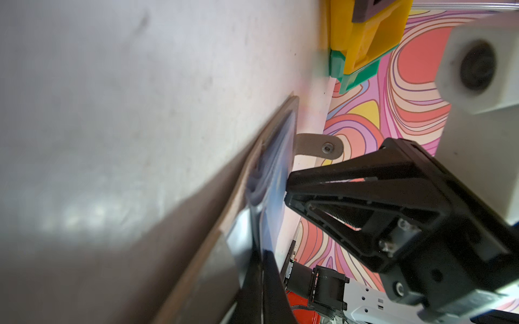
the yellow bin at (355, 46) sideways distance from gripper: 3.6 inches right
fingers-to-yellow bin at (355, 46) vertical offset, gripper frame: 3.9 inches up
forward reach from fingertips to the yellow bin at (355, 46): 5.3 inches
